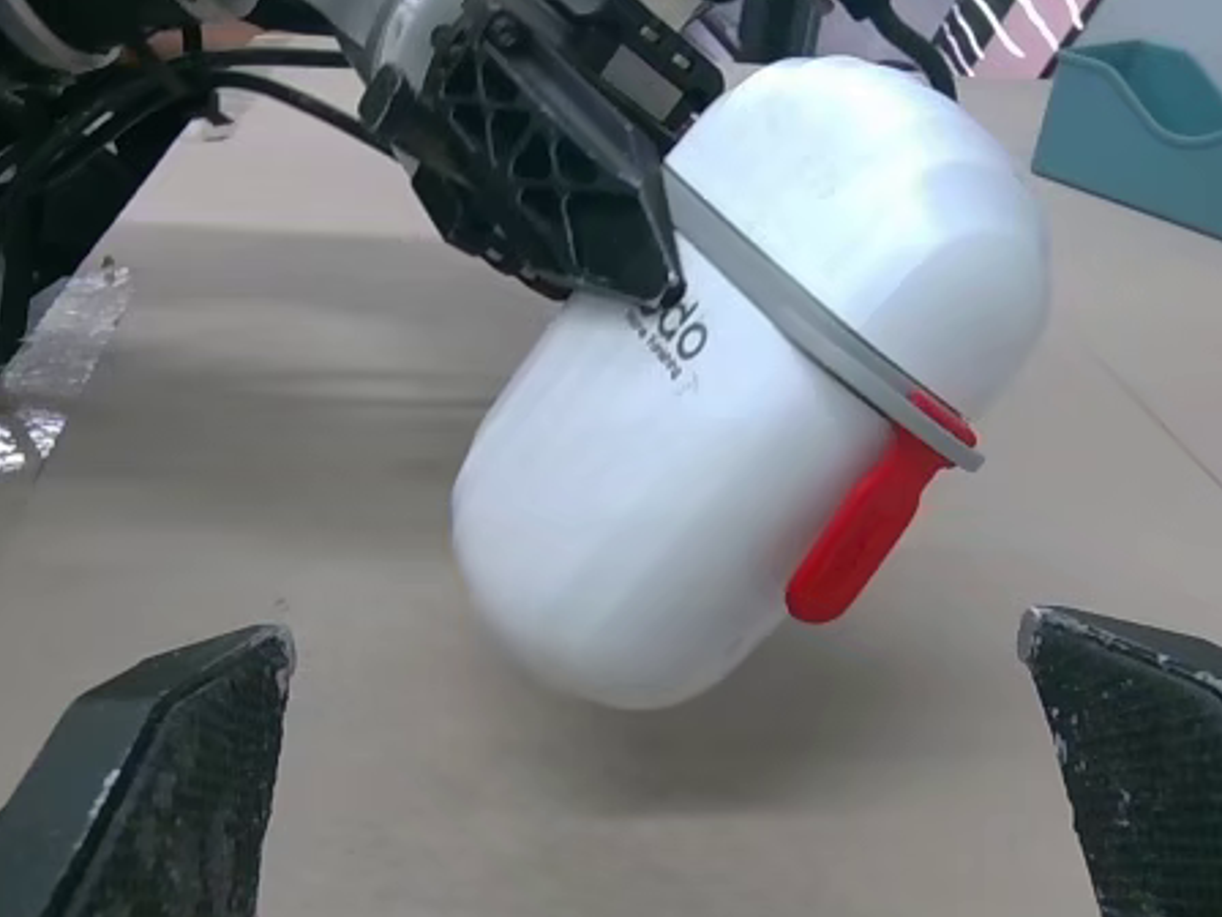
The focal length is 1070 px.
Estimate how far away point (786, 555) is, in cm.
16.1
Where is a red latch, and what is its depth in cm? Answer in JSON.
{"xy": [879, 508], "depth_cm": 15.2}
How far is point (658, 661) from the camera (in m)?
0.17
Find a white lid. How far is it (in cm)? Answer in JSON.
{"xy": [885, 200], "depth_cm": 14.7}
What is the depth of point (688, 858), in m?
0.20
